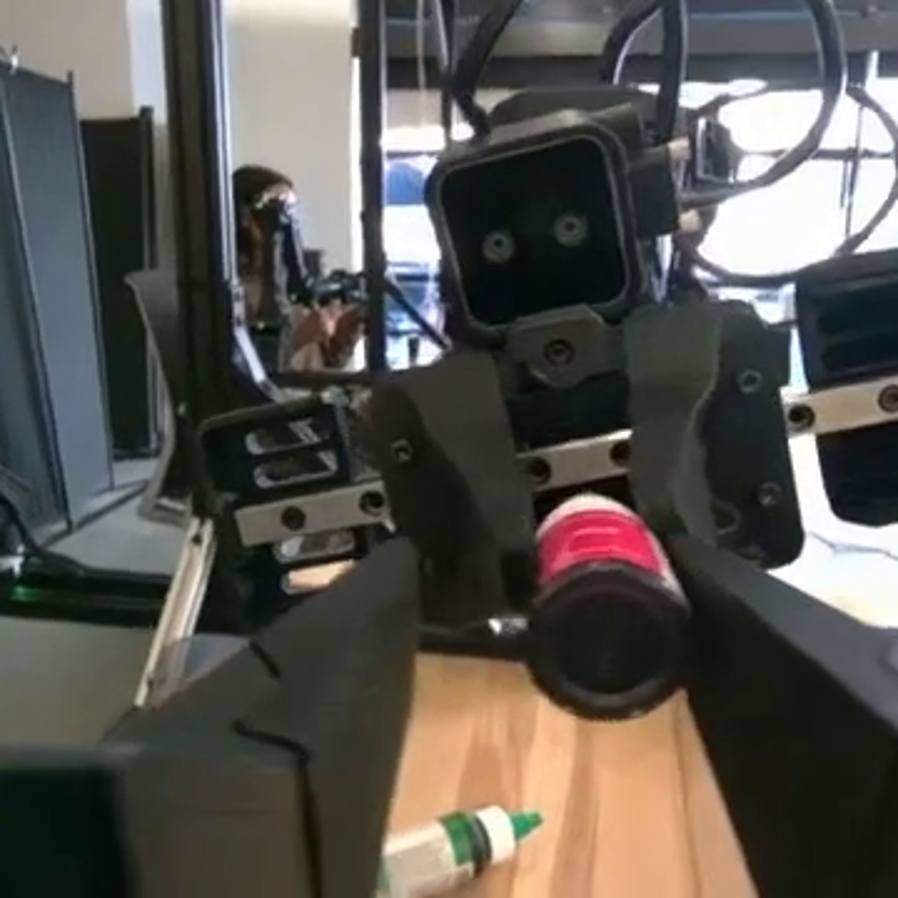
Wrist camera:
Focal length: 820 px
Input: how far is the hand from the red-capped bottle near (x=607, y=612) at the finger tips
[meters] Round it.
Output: 0.02 meters
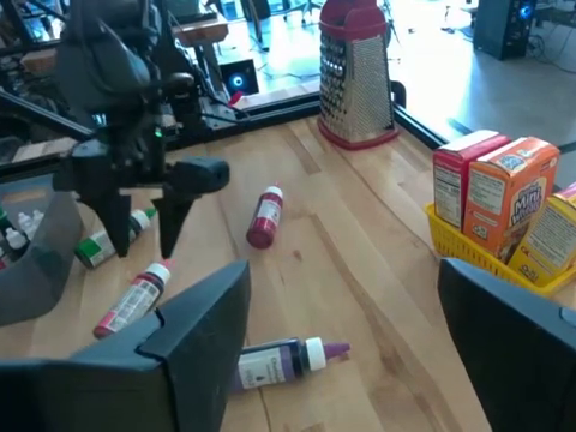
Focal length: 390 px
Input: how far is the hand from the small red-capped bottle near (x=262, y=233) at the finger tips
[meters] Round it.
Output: 0.38 meters
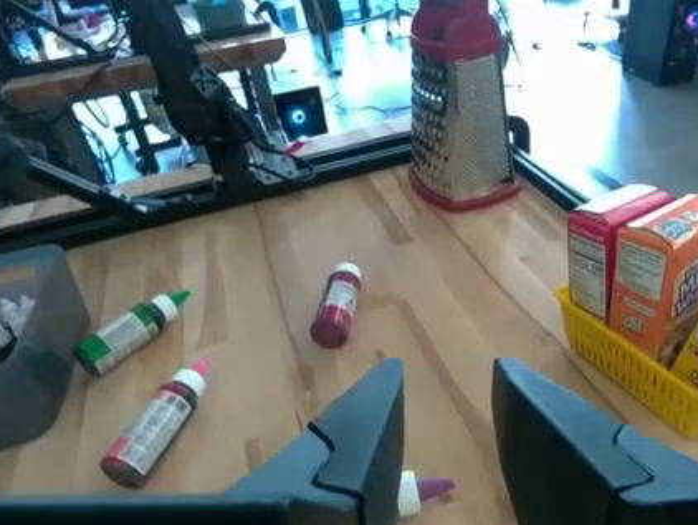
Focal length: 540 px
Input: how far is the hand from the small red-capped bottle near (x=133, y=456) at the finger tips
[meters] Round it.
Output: 0.36 meters
